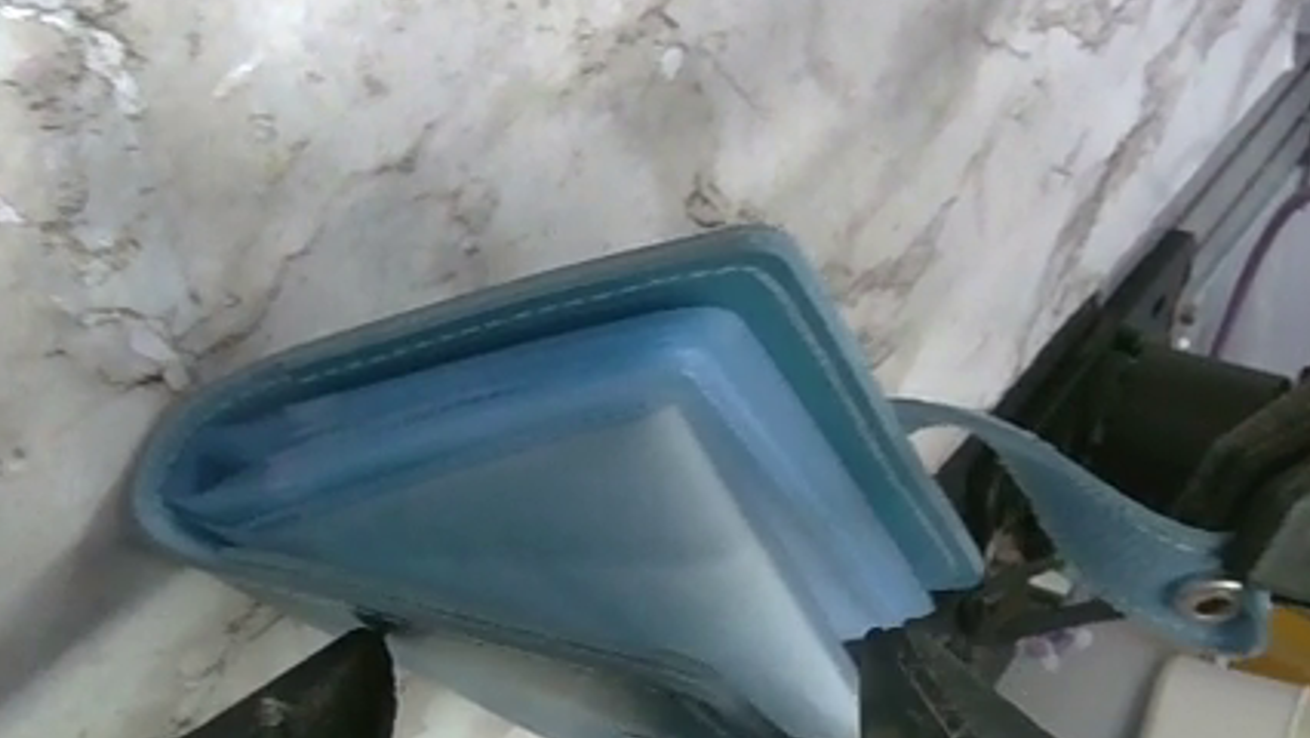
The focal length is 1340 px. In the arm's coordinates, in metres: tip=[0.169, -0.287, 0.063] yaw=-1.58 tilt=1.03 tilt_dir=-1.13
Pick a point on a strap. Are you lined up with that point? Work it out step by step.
Strap: at (1142, 558)
Where the gripper would land, going straight down: (624, 655)
Gap right in the picture ≈ 0.047 m
Gap up in the picture ≈ 0.004 m
Picture right, in the arm's axes = (cos(yaw), sin(yaw)) = (cos(-1.58), sin(-1.58)) = (-0.009, -1.000)
Picture up, in the arm's axes = (-sin(yaw), cos(yaw)) = (1.000, -0.009)
Move = gap right * picture right + gap up * picture up = 0.047 * (-0.009, -1.000) + 0.004 * (1.000, -0.009) = (0.004, -0.047) m
New position = tip + move = (0.169, -0.287) + (0.004, -0.047) = (0.173, -0.334) m
Length of the move = sqrt(0.004^2 + (-0.047)^2) = 0.047 m
Lined up (within 0.02 m)? 0.047 >= 0.02, so no
